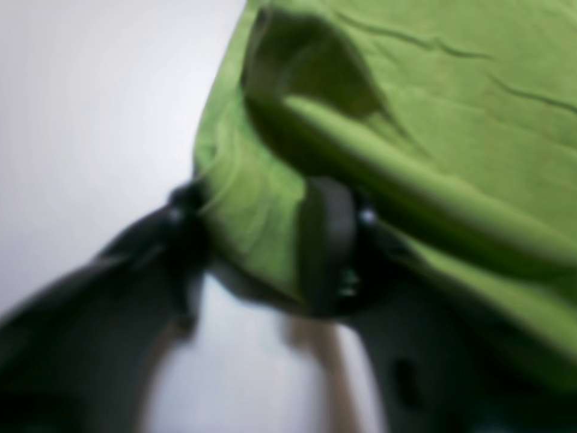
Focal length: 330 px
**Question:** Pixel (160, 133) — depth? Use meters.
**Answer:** 0.130 meters

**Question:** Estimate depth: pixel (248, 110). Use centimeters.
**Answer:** 12.6 centimeters

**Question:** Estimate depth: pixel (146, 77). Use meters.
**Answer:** 0.136 meters

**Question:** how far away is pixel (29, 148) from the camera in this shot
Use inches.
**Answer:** 4.7 inches

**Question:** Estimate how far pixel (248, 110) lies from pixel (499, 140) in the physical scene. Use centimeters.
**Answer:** 10.7 centimeters

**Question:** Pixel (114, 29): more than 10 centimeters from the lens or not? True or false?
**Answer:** true

